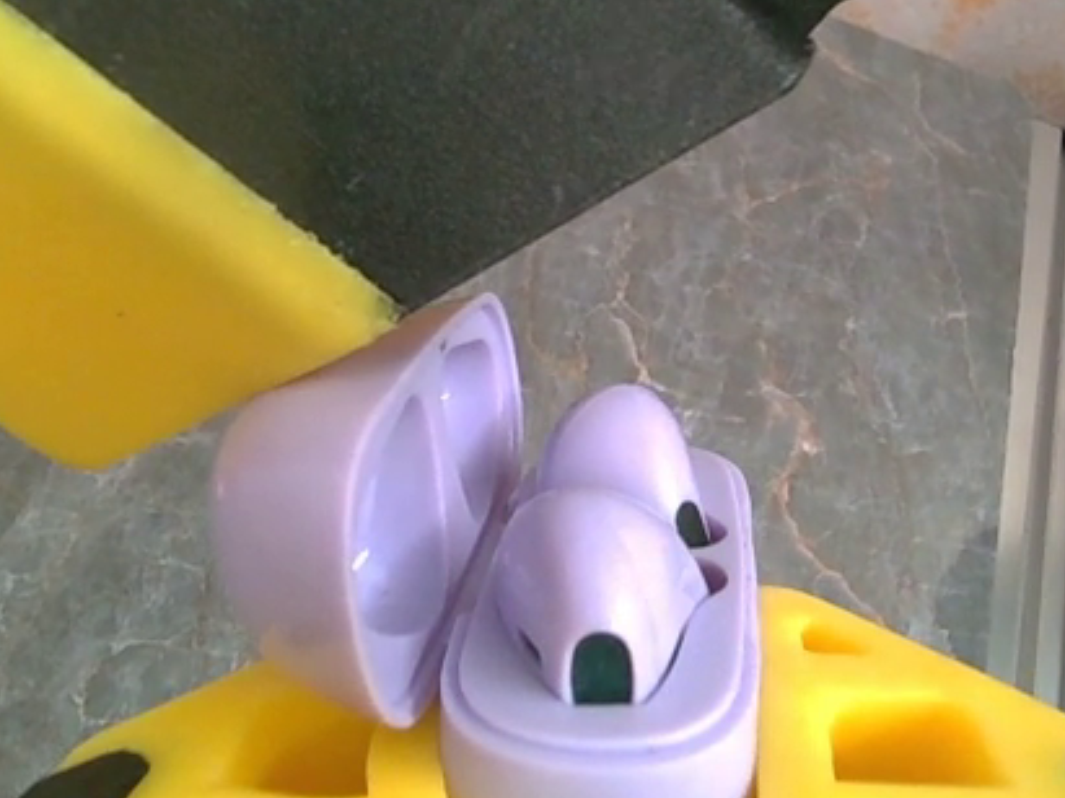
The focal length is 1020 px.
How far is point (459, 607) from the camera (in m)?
0.072
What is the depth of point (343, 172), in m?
0.064
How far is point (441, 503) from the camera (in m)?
0.075
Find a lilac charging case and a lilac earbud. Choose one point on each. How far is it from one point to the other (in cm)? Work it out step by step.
Lilac charging case: at (366, 480), depth ≈ 6.2 cm
Lilac earbud: at (597, 584), depth ≈ 6.0 cm
Offset across the image ≈ 1.5 cm
Depth offset = 6.2 − 6.0 = 0.2 cm
Straight-line distance = √(offset across the image² + depth offset²) = √(1.5² + 0.2²) = 1.5 cm
